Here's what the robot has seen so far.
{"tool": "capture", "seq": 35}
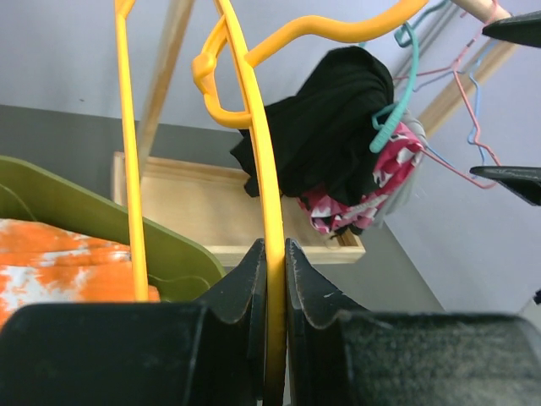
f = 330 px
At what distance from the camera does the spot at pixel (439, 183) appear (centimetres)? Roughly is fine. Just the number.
96
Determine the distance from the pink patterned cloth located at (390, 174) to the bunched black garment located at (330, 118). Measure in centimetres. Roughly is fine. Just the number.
17
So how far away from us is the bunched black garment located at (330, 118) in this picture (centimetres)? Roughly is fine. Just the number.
50
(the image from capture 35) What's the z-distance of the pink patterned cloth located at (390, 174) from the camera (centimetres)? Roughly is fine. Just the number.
59
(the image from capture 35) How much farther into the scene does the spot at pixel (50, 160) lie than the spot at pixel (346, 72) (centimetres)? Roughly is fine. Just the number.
11
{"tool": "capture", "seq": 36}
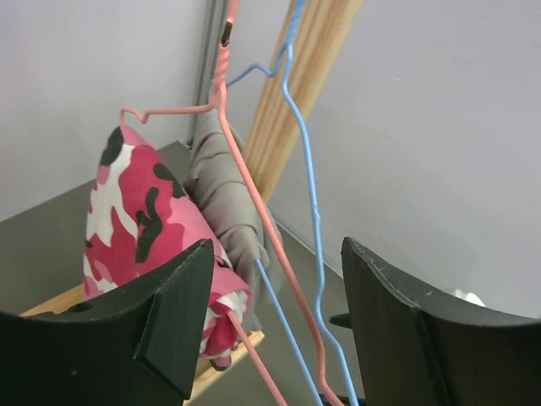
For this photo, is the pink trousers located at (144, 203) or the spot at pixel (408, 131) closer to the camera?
pink trousers located at (144, 203)
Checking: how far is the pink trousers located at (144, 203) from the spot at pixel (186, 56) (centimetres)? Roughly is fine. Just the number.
50
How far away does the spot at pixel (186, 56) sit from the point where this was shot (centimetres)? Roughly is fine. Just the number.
68
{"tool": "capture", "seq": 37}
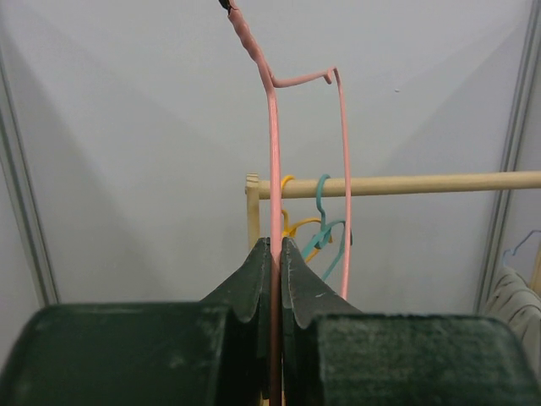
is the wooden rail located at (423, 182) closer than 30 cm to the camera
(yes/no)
No
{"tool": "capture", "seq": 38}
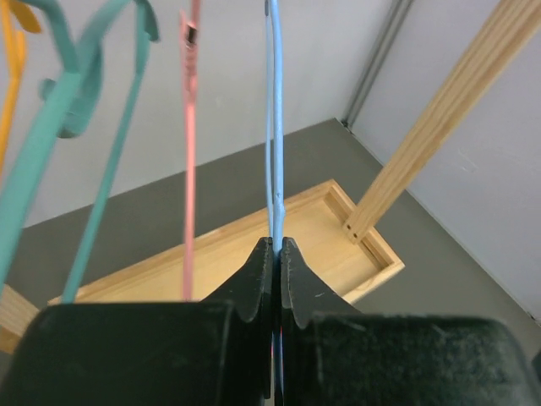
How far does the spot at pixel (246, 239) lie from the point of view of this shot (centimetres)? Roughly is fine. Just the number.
66
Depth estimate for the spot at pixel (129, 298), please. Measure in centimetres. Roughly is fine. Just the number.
56
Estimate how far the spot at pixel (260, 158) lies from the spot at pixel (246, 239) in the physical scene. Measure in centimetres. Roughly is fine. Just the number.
23
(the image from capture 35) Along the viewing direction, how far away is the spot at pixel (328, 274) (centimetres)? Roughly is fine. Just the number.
78
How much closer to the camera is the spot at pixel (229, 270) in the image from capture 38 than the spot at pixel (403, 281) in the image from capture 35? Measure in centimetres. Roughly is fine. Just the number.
27
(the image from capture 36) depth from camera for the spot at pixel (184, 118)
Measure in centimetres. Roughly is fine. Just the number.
81
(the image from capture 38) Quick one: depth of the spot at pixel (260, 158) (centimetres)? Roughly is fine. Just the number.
80
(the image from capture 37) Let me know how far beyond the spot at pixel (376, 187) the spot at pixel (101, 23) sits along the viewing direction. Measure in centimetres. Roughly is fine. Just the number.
12
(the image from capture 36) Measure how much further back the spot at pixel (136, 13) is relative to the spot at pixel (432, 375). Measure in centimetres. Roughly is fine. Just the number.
47
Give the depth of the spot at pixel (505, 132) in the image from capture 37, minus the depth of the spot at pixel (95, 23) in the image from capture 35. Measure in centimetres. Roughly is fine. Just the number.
29
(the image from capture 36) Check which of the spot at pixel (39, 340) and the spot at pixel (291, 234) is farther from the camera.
spot at pixel (291, 234)
